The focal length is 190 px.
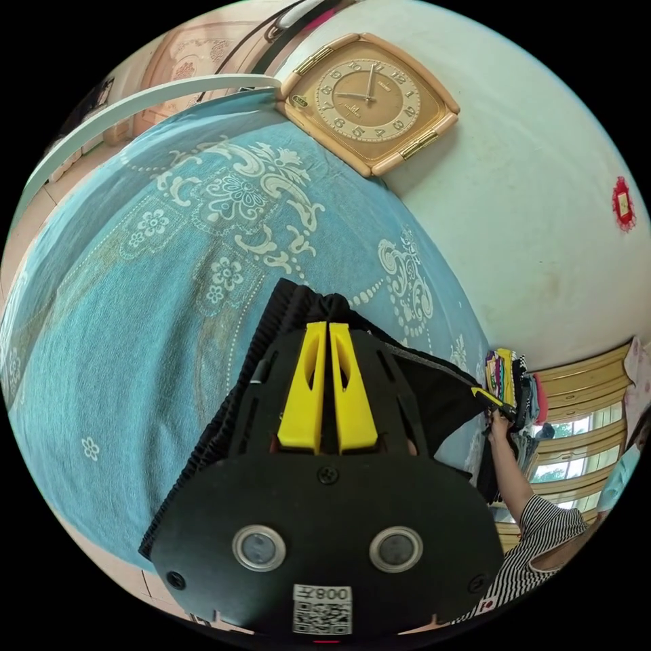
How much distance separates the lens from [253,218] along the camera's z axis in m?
0.232

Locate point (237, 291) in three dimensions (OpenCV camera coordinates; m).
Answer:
(-0.108, -0.046, 0.205)

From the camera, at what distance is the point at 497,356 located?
2.872 ft

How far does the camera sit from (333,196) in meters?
0.349

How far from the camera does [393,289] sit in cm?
40.7

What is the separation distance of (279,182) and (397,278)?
0.325 metres

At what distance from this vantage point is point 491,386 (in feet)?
2.758

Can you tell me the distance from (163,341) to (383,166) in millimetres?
636

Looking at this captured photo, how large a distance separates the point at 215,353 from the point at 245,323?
0.048 metres

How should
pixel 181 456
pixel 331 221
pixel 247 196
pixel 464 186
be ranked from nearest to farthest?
1. pixel 181 456
2. pixel 247 196
3. pixel 331 221
4. pixel 464 186

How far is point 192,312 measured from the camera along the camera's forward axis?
16.8cm

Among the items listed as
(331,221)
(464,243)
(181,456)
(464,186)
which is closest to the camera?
(181,456)

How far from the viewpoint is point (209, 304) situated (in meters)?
0.182

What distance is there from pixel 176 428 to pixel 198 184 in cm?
30.7

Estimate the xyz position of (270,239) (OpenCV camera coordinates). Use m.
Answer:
(-0.083, -0.130, 0.245)

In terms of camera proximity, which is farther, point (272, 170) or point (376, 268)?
point (376, 268)

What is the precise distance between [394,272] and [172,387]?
45.8cm

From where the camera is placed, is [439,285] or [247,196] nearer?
[247,196]

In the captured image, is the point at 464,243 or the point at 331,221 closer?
the point at 331,221

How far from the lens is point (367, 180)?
18.06 inches

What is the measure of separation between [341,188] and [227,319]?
39.5cm

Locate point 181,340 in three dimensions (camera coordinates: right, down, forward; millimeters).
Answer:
(-148, 10, 156)

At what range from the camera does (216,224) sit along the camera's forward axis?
0.197 meters
